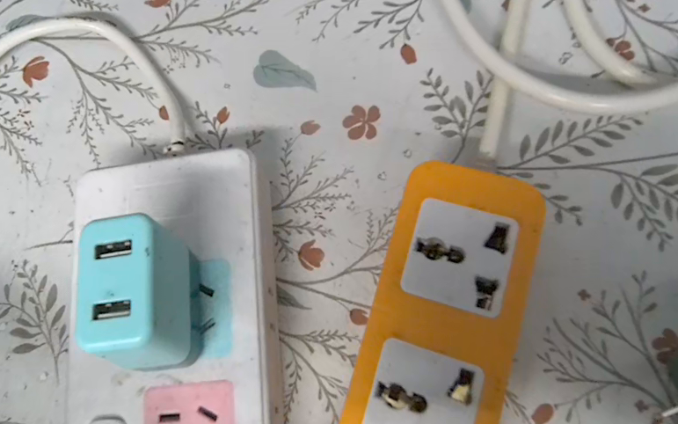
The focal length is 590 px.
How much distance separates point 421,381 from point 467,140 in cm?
10.3

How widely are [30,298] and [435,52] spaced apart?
0.211 metres

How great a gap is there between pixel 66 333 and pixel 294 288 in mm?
104

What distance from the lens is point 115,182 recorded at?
9.32 inches

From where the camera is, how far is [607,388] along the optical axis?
0.225 meters

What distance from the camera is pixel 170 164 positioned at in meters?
0.236

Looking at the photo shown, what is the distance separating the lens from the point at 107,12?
30.1 cm

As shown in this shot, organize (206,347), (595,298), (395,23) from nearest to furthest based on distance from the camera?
(206,347) → (595,298) → (395,23)

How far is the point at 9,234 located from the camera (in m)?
0.268

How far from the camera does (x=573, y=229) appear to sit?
0.799 ft

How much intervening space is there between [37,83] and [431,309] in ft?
0.739

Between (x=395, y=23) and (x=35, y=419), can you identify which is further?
(x=395, y=23)

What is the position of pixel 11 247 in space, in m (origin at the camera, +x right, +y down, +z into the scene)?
(-0.156, 0.016, 0.266)

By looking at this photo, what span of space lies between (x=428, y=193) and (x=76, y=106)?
0.594 ft

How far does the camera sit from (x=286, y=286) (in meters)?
0.248

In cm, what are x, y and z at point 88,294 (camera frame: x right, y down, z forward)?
(-7.8, 2.4, 17.4)

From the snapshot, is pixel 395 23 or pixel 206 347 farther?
pixel 395 23

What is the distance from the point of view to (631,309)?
23.2 cm

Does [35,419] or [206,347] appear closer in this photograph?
[206,347]

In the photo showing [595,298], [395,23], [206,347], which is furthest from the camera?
[395,23]

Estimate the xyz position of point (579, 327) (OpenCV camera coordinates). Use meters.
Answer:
(0.088, 0.041, 0.232)

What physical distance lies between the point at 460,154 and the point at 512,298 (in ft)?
0.235

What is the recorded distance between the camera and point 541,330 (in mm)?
233
